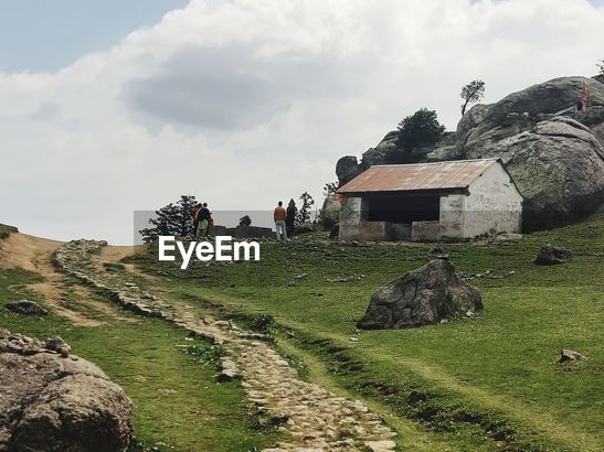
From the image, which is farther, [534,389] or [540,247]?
[540,247]

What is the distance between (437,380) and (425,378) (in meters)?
0.42

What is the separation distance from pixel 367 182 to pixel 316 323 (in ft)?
102

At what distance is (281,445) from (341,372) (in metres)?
8.02

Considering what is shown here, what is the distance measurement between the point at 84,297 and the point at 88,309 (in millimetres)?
3237

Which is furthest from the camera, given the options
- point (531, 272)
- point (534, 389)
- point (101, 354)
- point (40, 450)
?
point (531, 272)

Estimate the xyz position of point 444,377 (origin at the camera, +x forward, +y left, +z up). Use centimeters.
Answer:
(2059, -405, -430)

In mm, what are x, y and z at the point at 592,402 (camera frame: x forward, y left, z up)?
(17041, -6903, -4206)

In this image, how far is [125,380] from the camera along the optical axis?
2063cm

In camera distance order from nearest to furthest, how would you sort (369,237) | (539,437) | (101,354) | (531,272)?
(539,437), (101,354), (531,272), (369,237)

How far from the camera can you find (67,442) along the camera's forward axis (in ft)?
42.4

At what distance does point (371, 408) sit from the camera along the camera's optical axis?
18.5 meters

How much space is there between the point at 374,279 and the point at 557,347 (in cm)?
1899

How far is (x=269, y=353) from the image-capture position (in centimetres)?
2519

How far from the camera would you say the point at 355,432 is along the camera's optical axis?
1620 cm

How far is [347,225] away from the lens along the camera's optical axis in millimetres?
59223

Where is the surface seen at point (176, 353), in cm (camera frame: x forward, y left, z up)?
(2535, 424, -436)

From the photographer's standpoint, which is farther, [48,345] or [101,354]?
[101,354]

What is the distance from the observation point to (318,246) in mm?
51187

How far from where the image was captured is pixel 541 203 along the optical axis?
5609 cm

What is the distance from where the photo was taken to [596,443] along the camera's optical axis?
47.0ft

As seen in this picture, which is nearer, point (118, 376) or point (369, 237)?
point (118, 376)

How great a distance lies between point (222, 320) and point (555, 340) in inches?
573
